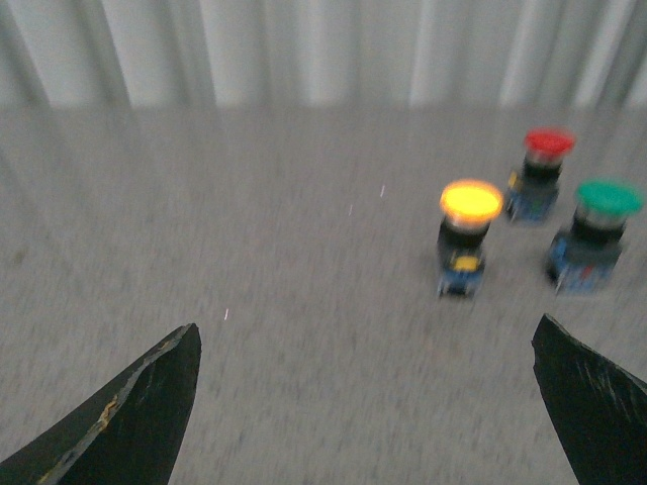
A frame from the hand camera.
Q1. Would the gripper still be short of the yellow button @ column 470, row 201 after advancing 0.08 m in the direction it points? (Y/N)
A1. Y

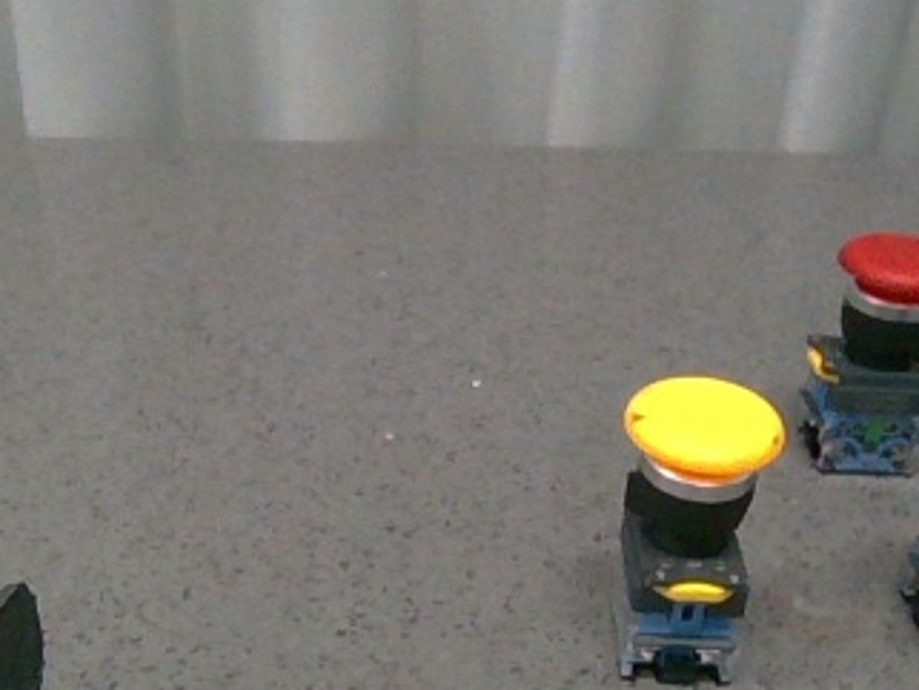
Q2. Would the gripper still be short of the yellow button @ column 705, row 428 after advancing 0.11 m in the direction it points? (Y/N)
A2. Y

